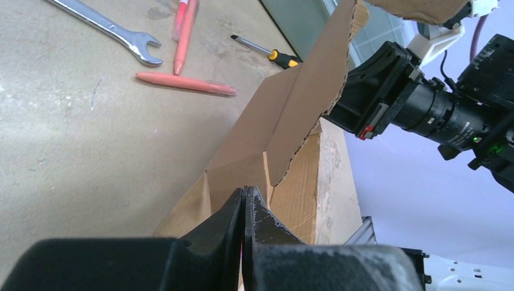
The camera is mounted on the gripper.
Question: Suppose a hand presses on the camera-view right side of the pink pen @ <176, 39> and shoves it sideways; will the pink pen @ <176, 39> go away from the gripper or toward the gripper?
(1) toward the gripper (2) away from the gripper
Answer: (2)

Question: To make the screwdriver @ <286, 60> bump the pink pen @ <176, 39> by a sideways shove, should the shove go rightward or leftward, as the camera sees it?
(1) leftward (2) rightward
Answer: (1)

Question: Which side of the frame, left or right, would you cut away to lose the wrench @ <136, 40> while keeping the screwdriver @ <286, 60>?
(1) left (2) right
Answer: (1)

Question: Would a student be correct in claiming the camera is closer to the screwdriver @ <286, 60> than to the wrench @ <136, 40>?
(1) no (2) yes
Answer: (1)

